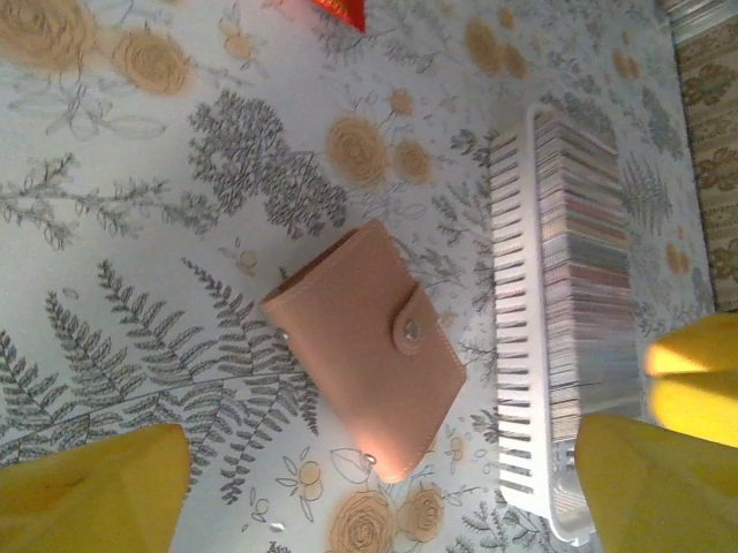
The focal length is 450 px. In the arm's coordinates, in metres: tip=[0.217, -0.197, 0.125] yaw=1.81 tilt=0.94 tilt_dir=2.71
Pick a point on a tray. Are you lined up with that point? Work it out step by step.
Tray: pixel (513, 347)
Where the gripper would land, going straight down: (201, 416)
Offset right in the image ≈ 0.184 m
Offset up in the image ≈ 0.031 m
Image right, in the arm's axes = (cos(yaw), sin(yaw)) = (cos(1.81), sin(1.81)) = (-0.237, 0.972)
Image up, in the arm's axes = (-sin(yaw), cos(yaw)) = (-0.972, -0.237)
Move = offset right × image right + offset up × image up = 0.184 × (-0.237, 0.972) + 0.031 × (-0.972, -0.237) = (-0.074, 0.172) m
New position = tip + move = (0.217, -0.197) + (-0.074, 0.172) = (0.143, -0.025) m
Distance to move = √((-0.074)² + 0.172²) = 0.187 m
Lined up (within 0.02 m)? 0.187 ≥ 0.02, so no
